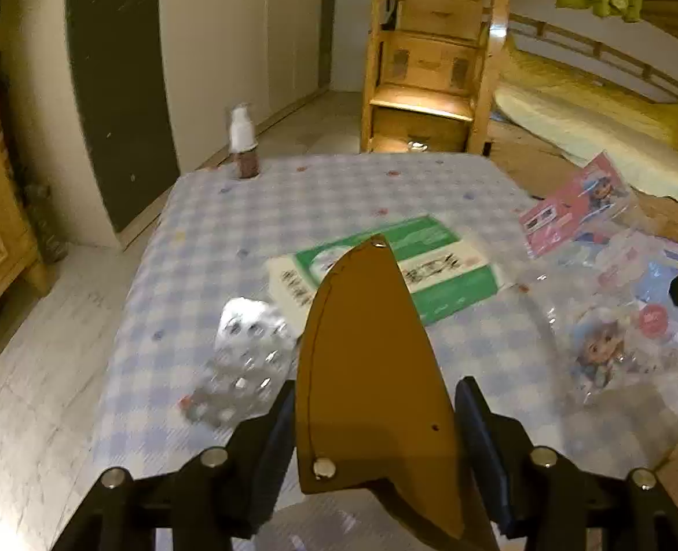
From the camera's point of view, how much farther is the silver blister pack at 246,358 than the brown leather knife sheath at 373,370 (cm)? Answer in a sentence. My estimate is 10.9 cm.
Does the checked table at 322,189 fall at a range of less than 20 cm from the camera? (Y/N) N.
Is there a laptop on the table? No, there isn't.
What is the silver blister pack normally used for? Holding pills or tablets
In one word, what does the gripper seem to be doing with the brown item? Holding
Distance of the spot at 535,162 from the lens (cm)? Tell me briefly. 120.1 cm.
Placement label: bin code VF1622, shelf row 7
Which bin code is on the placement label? The bin code is VF1622.
